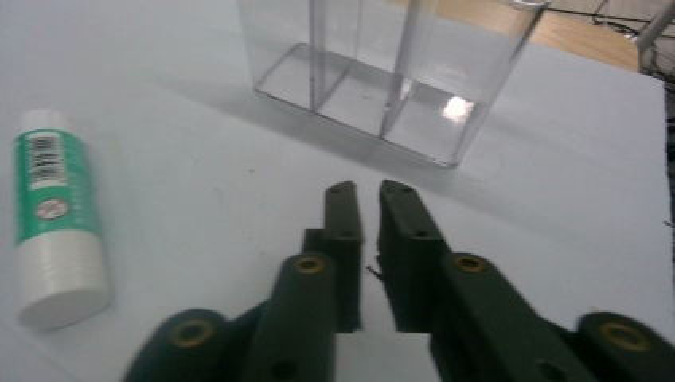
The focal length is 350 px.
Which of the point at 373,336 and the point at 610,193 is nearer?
the point at 373,336

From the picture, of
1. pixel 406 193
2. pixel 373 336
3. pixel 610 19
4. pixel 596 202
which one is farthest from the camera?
pixel 610 19

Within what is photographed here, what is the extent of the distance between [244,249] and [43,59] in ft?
0.63

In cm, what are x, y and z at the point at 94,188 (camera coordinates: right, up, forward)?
(-11.6, 0.1, 16.4)

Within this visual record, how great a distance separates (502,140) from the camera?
19.5cm

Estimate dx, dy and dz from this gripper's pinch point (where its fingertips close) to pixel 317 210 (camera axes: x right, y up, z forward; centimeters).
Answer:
(-1.8, -0.3, 5.1)

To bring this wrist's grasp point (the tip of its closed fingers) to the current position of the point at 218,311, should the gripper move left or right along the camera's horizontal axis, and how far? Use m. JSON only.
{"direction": "left", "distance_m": 0.055}

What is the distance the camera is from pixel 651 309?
14.4 cm

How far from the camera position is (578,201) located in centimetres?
17.4

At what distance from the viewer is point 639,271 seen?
154 mm

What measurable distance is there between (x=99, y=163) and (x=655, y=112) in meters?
0.32

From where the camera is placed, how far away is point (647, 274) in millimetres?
153

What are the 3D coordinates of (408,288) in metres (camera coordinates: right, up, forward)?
(0.016, -0.022, 0.076)

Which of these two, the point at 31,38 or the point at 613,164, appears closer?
the point at 613,164

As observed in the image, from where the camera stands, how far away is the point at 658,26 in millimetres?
1282

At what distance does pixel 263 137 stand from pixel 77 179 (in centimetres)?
8.5

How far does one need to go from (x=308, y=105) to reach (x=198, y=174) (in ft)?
0.24

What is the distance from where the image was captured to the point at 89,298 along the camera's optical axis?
0.12 metres

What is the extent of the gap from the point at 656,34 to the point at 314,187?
1.77 m

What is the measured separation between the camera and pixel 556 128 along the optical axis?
0.663 ft

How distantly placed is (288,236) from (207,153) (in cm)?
6.5

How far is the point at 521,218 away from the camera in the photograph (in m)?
0.17

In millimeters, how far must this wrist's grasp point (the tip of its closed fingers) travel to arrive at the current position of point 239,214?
72

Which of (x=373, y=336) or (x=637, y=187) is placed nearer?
(x=373, y=336)

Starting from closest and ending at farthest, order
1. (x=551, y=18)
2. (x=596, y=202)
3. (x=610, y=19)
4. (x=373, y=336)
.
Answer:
(x=373, y=336), (x=596, y=202), (x=551, y=18), (x=610, y=19)

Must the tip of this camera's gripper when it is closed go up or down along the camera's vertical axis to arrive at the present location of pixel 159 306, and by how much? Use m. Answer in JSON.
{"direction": "down", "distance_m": 0.039}

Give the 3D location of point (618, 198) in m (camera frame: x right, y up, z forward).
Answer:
(0.144, -0.004, 0.175)
